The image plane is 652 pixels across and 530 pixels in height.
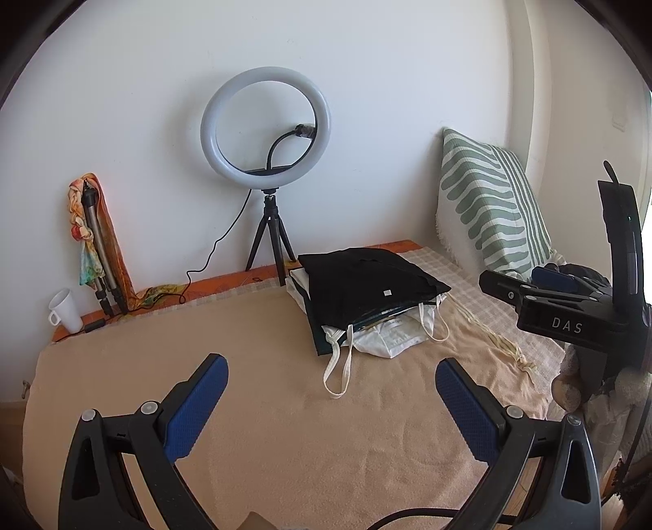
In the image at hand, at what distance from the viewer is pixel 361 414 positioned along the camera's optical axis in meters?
0.302

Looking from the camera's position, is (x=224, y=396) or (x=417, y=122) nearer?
(x=224, y=396)

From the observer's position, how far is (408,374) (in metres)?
0.357

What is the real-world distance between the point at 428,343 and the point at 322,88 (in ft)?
1.902

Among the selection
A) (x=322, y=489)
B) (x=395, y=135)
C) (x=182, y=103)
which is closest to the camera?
(x=322, y=489)

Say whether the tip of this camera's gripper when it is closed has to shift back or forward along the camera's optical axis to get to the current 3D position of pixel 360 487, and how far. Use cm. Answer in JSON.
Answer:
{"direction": "forward", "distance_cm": 8.5}

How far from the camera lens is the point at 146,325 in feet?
1.356

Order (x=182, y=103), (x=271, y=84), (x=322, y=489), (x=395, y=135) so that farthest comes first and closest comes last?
(x=395, y=135) → (x=271, y=84) → (x=182, y=103) → (x=322, y=489)

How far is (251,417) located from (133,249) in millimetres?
450

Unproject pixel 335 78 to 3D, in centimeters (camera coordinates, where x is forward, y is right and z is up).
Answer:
(44.0, 1.5, 47.2)

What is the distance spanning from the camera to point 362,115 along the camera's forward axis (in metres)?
0.521

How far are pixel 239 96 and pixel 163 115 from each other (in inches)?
6.40

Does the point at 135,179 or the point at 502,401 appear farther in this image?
the point at 135,179

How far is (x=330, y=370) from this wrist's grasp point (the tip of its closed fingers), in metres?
0.225

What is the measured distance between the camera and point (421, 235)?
83.6cm

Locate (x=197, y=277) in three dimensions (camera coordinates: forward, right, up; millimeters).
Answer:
(555, -323, 12)

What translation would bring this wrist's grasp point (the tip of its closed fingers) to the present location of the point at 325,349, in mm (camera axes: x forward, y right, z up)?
(236, -5, -66)

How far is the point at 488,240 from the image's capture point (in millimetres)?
617

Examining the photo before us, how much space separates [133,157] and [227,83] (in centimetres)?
24.3

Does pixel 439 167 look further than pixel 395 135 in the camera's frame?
Yes

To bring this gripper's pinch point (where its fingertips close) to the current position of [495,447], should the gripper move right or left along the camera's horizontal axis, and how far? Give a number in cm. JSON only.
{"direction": "right", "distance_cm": 5.2}

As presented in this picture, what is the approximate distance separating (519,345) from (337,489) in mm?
447

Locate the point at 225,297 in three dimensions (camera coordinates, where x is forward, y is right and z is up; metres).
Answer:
(0.504, -0.221, -0.033)

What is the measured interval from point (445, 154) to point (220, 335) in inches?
30.62

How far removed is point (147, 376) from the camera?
0.317 metres

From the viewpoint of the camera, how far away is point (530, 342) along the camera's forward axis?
1.340 ft

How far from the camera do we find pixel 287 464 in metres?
0.240
